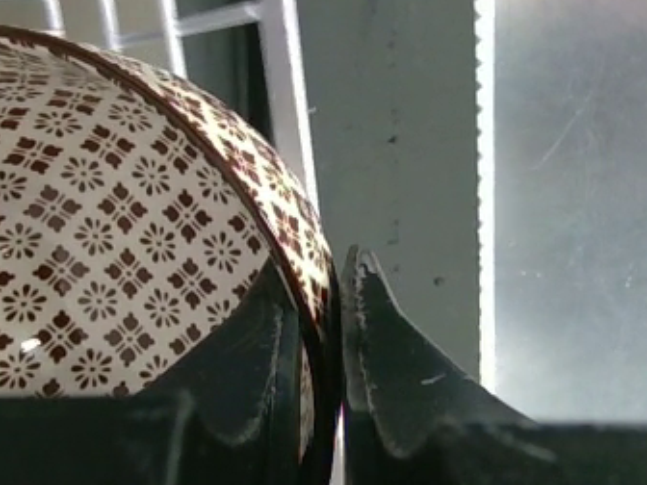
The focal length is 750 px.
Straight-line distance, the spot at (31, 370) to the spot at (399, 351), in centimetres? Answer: Roughly 12.0 centimetres.
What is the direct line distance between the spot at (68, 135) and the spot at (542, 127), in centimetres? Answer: Roughly 28.6 centimetres.
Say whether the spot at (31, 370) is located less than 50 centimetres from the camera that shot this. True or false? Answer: True.
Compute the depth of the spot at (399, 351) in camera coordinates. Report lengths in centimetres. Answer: Roughly 9.6 centimetres.
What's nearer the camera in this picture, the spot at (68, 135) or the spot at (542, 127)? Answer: The spot at (68, 135).
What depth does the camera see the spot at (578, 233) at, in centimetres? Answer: Roughly 42.0 centimetres.
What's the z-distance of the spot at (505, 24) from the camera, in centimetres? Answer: Roughly 36.4 centimetres.
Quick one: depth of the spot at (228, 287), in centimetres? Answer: Roughly 16.2 centimetres.
